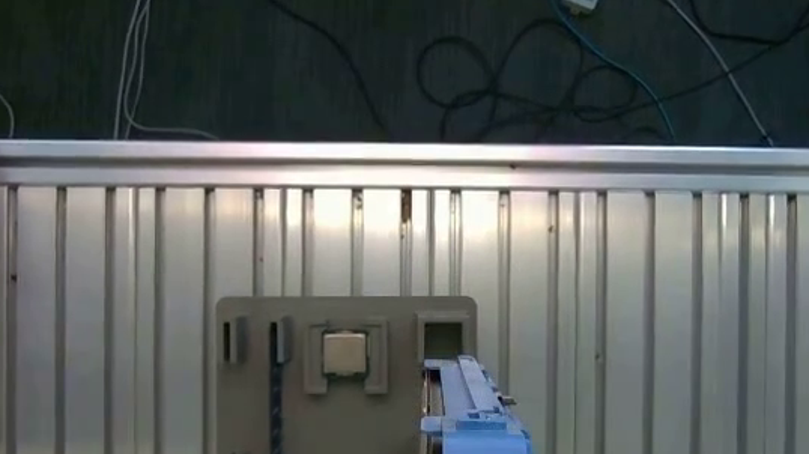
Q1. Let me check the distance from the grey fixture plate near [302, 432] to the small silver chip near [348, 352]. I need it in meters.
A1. 0.076

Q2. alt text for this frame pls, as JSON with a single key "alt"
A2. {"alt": "Wrist camera view of a fixture plate with slots and a small square metallic part, on a slotted metal bed with cables behind it"}

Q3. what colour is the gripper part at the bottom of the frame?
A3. light blue

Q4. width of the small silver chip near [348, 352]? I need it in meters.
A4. 0.035

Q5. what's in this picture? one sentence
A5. A flat fixture with raised holders and a small square part sits on a grooved metal table, with part of a gripper at the bottom edge and loose cables on the dark floor beyond.

